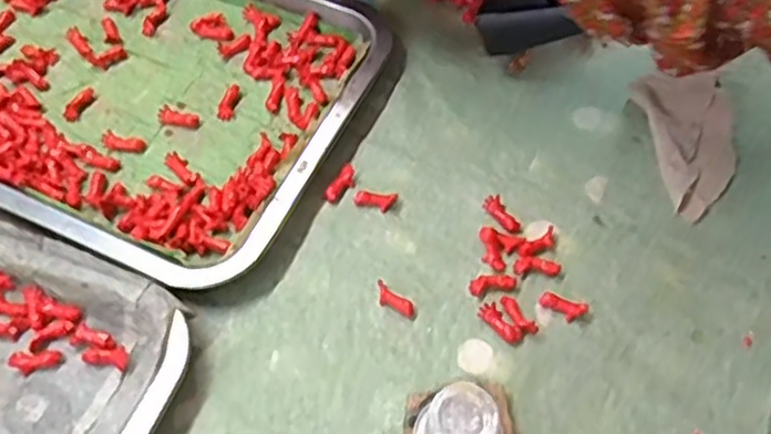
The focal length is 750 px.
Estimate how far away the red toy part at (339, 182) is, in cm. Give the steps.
Opposite edges: (353, 166), (327, 201)
Physical size: about 2.4 cm
Size in pixels = sqrt((353 - 327)^2 + (201 - 166)^2) = 44 px
Depth = focal length * physical size / size in pixels = 750 * 2.4 / 44 = 40.9 cm
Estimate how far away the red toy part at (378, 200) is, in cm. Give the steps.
Opposite edges: (353, 198), (395, 202)
Physical size: about 2.3 cm
Size in pixels = sqrt((395 - 353)^2 + (202 - 198)^2) = 42 px
Depth = focal length * physical size / size in pixels = 750 * 2.3 / 42 = 41.1 cm
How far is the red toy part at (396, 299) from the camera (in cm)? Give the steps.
Opposite edges: (378, 289), (415, 316)
Physical size: about 2.3 cm
Size in pixels = sqrt((415 - 378)^2 + (316 - 289)^2) = 46 px
Depth = focal length * physical size / size in pixels = 750 * 2.3 / 46 = 37.5 cm
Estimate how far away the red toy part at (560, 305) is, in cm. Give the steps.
Opposite edges: (538, 298), (587, 313)
Physical size: about 2.5 cm
Size in pixels = sqrt((587 - 538)^2 + (313 - 298)^2) = 51 px
Depth = focal length * physical size / size in pixels = 750 * 2.5 / 51 = 36.8 cm
